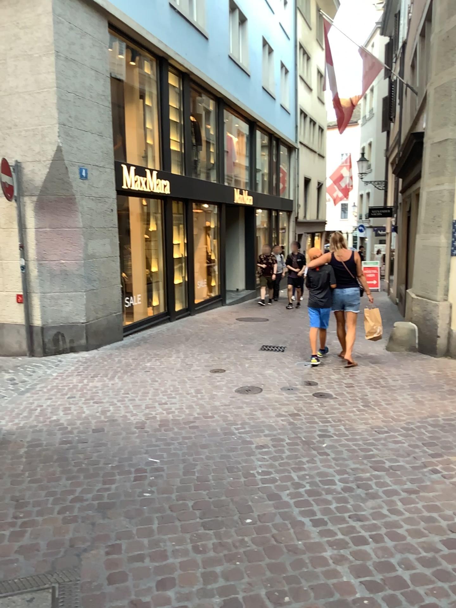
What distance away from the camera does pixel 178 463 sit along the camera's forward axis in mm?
3309

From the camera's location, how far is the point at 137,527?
8.30 feet

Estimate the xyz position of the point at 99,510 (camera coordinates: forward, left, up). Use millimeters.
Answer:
(2697, 681, -1141)

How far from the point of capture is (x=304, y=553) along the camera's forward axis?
2297mm

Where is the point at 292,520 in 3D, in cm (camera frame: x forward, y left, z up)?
(258, -33, -114)

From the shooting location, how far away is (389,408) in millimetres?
4406

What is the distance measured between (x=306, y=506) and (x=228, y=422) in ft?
4.73

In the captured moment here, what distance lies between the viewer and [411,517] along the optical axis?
8.54 feet

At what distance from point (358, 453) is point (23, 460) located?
2263 mm

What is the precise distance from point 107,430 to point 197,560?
1868 mm

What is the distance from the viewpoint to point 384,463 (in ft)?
10.8

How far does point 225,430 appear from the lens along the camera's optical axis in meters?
3.94

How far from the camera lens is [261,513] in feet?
8.71

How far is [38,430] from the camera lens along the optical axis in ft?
13.0

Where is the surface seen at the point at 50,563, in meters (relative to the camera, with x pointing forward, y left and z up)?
(2.25, 0.79, -1.19)
